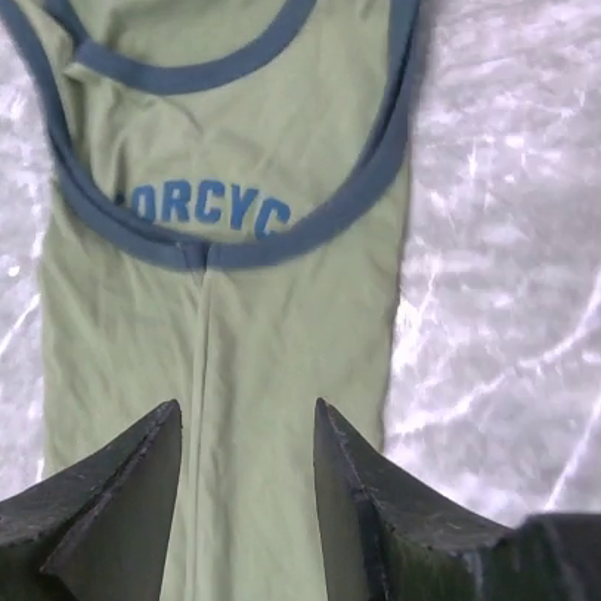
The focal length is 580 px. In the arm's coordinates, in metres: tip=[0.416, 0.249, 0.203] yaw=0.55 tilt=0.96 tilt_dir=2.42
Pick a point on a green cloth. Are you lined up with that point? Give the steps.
Green cloth: pixel (245, 325)
Spot straight below the gripper: (394, 386)
Gap right in the picture ≈ -0.089 m
Gap up in the picture ≈ 0.035 m
Picture right, in the arm's axes = (cos(yaw), sin(yaw)) = (cos(0.55), sin(0.55)) = (0.853, 0.523)
Picture up, in the arm's axes = (-sin(yaw), cos(yaw)) = (-0.523, 0.853)
Move = gap right · picture right + gap up · picture up = -0.089 · (0.853, 0.523) + 0.035 · (-0.523, 0.853) = (-0.094, -0.017) m
New position = tip + move = (0.416, 0.249) + (-0.094, -0.017) = (0.322, 0.232) m
Length of the move = √((-0.094)² + (-0.017)²) = 0.096 m
Lined up (within 0.02 m)? 0.096 ≥ 0.02, so no
